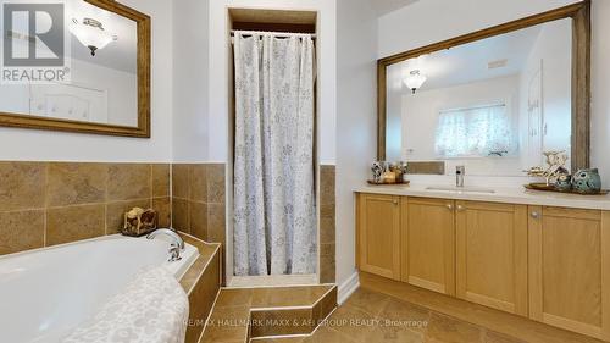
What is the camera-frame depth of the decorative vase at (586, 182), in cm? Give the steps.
Edge pixels: (571, 180), (601, 180)
Physical size across the view ~ 15.9 cm
Size in pixels = 601 - 571 = 30 px
Focal length ~ 250 px
Distance = focal length * physical size / size in pixels = 250 * 15.9 / 30 = 132.5 cm
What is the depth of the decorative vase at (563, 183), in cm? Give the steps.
Edge pixels: (563, 173), (563, 191)
Physical size across the view ~ 10.6 cm
Size in pixels = 191 - 173 = 18 px
Distance = focal length * physical size / size in pixels = 250 * 10.6 / 18 = 147.2 cm
